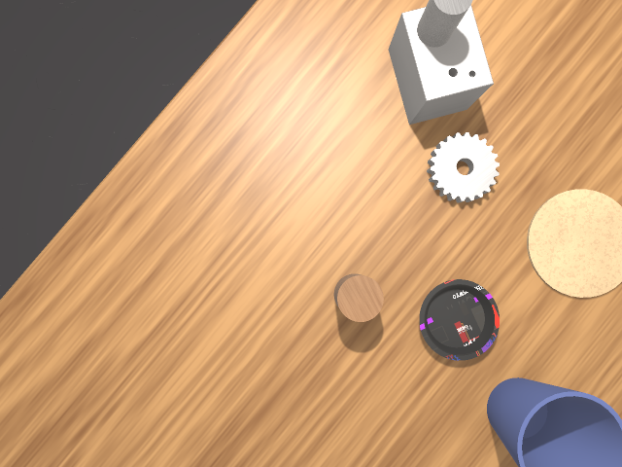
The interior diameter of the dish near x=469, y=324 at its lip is 5.7 centimetres.
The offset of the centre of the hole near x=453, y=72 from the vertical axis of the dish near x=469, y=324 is 18.3 centimetres.
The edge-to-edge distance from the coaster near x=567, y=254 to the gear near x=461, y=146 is 4.4 centimetres.
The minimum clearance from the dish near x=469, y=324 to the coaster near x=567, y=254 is 4.6 centimetres.
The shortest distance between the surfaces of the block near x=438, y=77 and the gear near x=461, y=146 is 1.9 centimetres.
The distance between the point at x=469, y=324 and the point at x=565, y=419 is 9.9 centimetres.
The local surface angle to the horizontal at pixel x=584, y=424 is 83°.
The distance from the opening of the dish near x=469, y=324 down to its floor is 1.1 centimetres.
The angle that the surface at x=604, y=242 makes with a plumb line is 90°.
